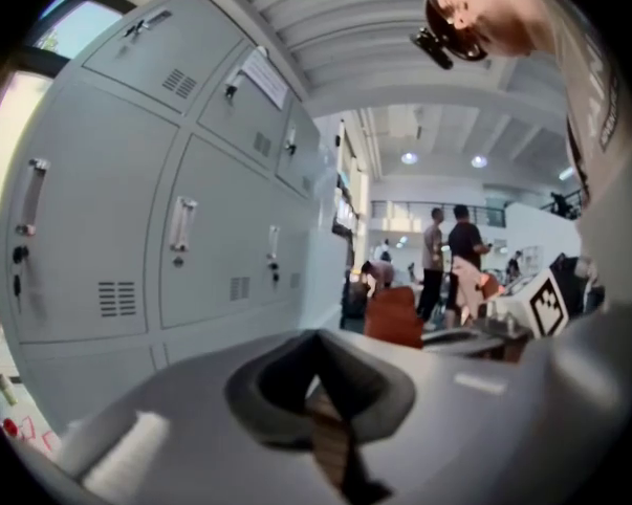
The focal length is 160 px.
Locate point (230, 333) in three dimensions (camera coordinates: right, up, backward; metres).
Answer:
(-0.240, -0.229, -0.381)

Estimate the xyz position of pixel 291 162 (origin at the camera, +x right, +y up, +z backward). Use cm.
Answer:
(-9.6, 36.1, -57.8)

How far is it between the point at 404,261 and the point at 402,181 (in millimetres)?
3221

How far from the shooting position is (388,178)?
19.108 ft

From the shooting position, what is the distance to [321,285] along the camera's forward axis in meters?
0.815

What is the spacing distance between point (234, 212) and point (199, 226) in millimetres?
103

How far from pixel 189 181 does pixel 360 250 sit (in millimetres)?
5269

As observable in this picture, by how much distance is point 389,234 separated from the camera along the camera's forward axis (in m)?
5.639

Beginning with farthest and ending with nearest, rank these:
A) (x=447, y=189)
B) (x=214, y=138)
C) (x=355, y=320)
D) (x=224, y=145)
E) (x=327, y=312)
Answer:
(x=447, y=189) > (x=355, y=320) > (x=327, y=312) > (x=224, y=145) > (x=214, y=138)

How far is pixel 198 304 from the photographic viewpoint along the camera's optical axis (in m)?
0.302

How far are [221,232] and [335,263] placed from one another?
2.486 feet

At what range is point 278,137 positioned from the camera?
488 mm

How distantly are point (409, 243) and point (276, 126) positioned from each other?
19.985ft

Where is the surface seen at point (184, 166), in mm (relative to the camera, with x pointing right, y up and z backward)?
(-271, 179, -244)

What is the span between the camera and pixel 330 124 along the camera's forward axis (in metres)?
2.110

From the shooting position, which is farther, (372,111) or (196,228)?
(372,111)

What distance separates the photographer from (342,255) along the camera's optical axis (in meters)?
1.130

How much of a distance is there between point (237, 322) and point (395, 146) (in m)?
6.585

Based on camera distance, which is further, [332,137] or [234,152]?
[332,137]

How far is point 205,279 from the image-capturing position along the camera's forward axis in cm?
32.0

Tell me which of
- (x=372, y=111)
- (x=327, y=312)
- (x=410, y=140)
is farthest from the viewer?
(x=410, y=140)

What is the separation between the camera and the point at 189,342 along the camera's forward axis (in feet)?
0.896
